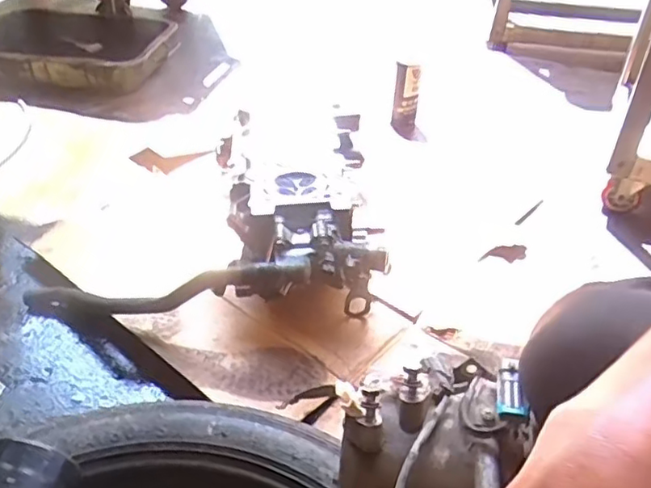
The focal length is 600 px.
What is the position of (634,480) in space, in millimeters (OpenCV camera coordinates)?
(125, 96, 245)

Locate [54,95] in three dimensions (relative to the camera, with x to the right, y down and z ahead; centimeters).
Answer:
(-72.4, -39.6, 161.2)

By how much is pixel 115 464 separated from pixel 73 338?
1.131 ft

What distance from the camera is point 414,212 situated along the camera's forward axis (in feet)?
6.419

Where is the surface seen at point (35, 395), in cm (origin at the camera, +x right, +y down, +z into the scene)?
(-38.9, 20.3, 80.8)

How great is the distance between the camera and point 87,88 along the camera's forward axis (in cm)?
157.9

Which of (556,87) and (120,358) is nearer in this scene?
(120,358)

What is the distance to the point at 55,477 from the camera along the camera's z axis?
16.92 inches

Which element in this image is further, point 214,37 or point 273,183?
point 214,37

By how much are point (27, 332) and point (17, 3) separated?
177.3cm

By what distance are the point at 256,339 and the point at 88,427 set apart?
0.987 feet

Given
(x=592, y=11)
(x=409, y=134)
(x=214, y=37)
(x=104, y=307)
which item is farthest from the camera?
(x=592, y=11)

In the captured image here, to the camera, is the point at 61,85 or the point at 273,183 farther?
the point at 61,85

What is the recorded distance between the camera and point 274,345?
34.04 inches

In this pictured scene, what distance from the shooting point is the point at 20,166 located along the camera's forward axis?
1247 mm

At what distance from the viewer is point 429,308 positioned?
7.401ft

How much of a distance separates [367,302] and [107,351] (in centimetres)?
39.2

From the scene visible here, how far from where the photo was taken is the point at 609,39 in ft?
7.416

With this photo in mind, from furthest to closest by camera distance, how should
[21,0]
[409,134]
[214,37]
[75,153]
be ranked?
[21,0]
[214,37]
[409,134]
[75,153]

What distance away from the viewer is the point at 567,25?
2.369 metres

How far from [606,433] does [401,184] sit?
1567 mm

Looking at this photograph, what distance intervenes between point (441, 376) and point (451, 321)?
6.492 ft

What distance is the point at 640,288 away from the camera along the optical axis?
16.42 inches
